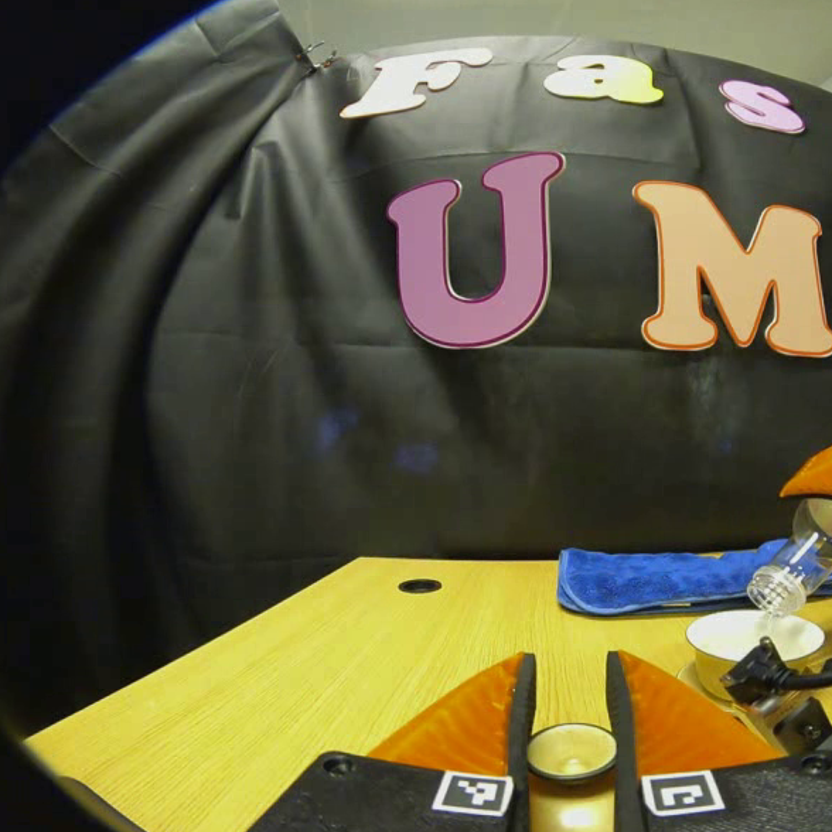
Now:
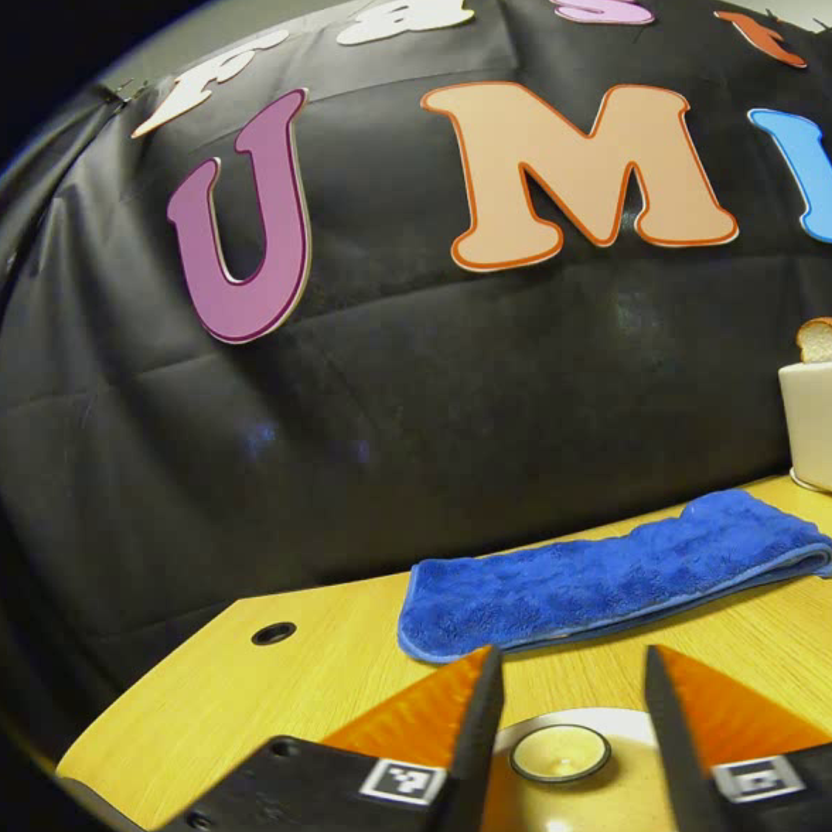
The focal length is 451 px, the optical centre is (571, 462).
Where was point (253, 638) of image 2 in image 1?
[400, 586]
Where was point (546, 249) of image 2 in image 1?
[705, 341]
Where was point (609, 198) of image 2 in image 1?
[753, 308]
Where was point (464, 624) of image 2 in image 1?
[623, 587]
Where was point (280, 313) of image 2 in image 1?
[500, 337]
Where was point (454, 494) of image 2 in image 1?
[590, 507]
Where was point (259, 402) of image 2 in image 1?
[446, 398]
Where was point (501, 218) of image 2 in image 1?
[679, 309]
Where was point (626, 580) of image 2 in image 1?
[733, 574]
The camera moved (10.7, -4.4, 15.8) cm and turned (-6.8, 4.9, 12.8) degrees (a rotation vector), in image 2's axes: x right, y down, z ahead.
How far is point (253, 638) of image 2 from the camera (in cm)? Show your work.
In image 1: (400, 586)
Lens distortion: too large to triangulate
Estimated depth ≈ 34.4 cm
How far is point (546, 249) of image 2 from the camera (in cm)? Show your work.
In image 1: (705, 341)
Lens distortion: too large to triangulate
Estimated depth ≈ 42.6 cm
